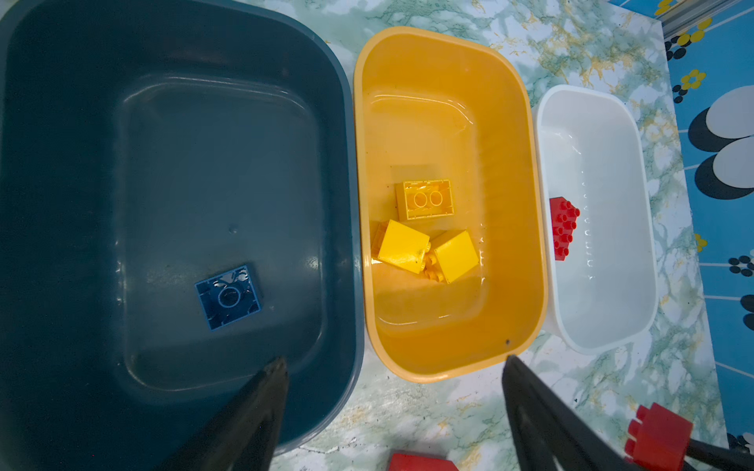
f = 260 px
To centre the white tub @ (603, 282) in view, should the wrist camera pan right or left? Right.
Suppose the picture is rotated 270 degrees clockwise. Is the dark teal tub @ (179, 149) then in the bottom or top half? Bottom.
